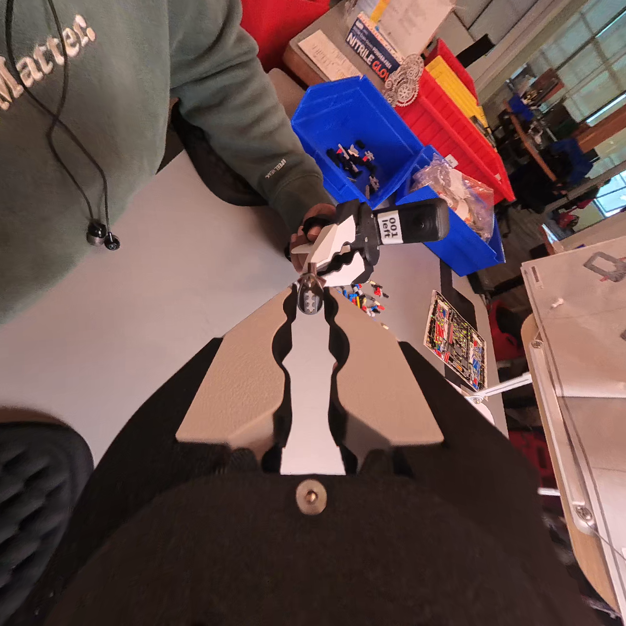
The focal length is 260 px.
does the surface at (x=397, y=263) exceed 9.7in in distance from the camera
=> yes
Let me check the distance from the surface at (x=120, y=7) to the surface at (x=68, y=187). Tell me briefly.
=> That's roughly 5in.
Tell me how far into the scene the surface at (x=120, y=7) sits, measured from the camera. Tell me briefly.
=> 7in.
